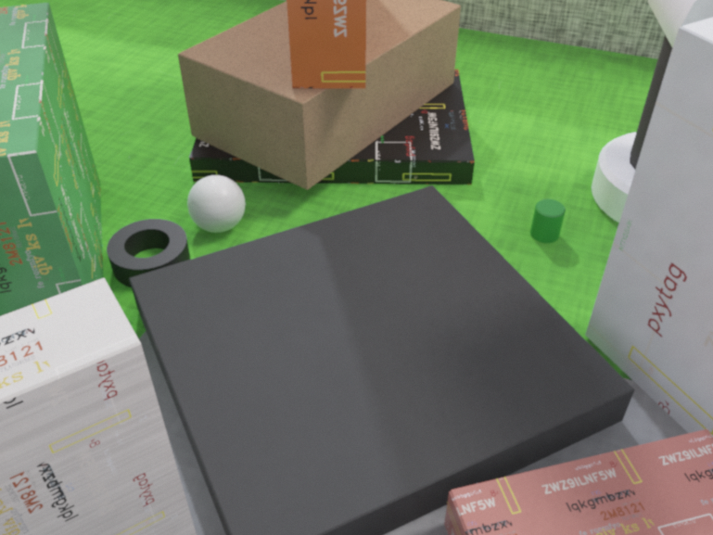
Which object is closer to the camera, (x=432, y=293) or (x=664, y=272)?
(x=664, y=272)

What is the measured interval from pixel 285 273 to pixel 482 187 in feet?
0.680

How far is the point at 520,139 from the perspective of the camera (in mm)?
660

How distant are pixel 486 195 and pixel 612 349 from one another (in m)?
0.185

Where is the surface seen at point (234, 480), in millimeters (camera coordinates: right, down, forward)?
(-61, 107, 367)

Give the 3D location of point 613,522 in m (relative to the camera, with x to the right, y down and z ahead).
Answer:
(0.122, 0.121, 0.349)

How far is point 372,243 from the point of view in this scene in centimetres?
50.4

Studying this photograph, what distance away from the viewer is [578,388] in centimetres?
41.1

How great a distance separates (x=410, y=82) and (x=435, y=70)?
4.0 centimetres

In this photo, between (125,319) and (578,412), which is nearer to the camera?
(125,319)

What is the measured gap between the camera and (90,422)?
0.783 feet

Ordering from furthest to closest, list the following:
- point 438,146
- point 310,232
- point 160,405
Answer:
point 438,146
point 310,232
point 160,405

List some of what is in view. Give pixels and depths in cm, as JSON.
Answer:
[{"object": "ball", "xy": [216, 204], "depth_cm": 53.3}, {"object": "cylinder", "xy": [547, 221], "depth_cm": 53.8}, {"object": "box", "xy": [317, 122], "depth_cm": 53.7}]

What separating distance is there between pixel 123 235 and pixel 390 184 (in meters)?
0.217

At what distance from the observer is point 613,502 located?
0.357m

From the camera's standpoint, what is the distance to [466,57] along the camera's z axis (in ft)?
2.556

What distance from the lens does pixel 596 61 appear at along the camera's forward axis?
77.3cm

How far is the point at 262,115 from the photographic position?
547mm
